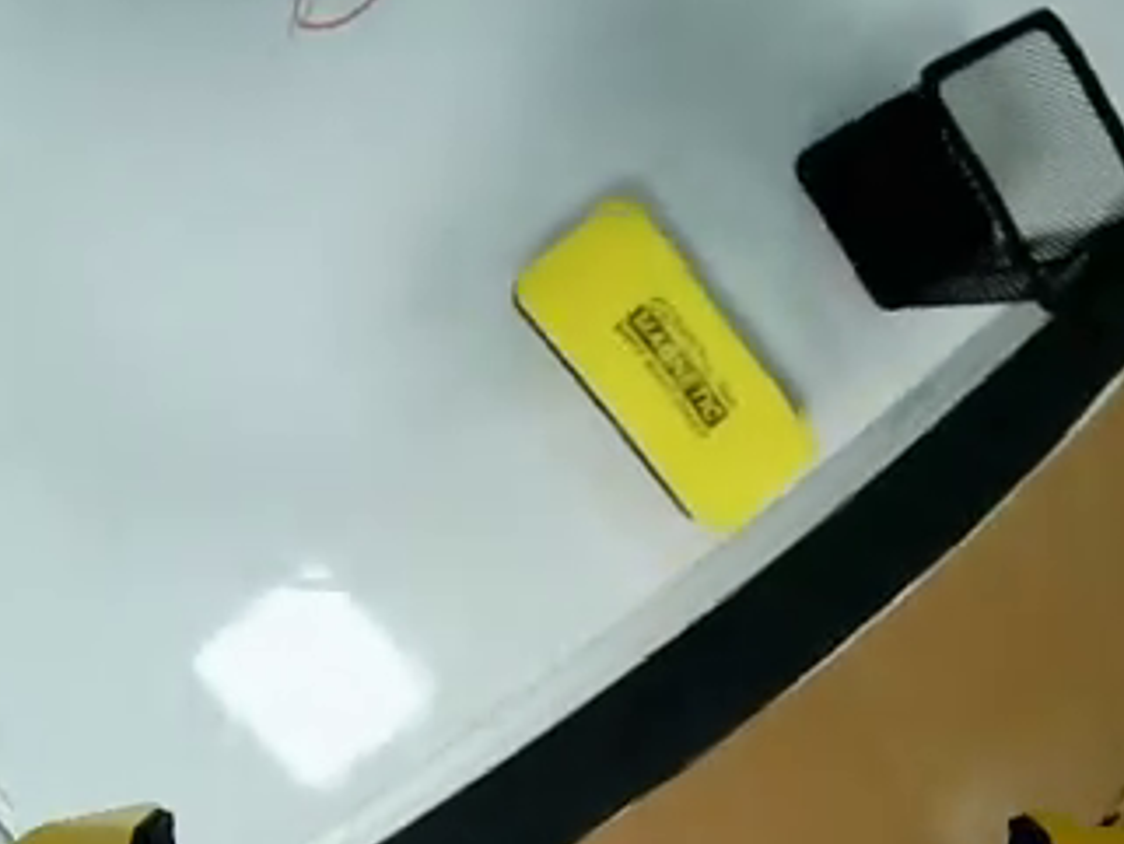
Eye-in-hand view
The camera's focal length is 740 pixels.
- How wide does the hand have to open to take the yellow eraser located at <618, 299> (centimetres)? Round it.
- Approximately 5 cm.
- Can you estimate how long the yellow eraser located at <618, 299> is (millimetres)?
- It's about 110 mm long.
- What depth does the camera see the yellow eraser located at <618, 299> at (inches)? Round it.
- It's about 9 in away.
